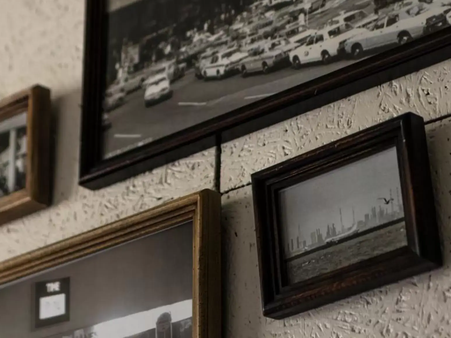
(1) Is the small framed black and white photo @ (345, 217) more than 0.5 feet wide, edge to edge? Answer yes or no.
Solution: yes
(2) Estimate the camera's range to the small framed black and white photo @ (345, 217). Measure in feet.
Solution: About 5.2 feet from the camera.
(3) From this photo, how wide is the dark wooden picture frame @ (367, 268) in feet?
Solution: Something like 0.7 feet.
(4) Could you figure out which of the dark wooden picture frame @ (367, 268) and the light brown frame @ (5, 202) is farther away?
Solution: The light brown frame.
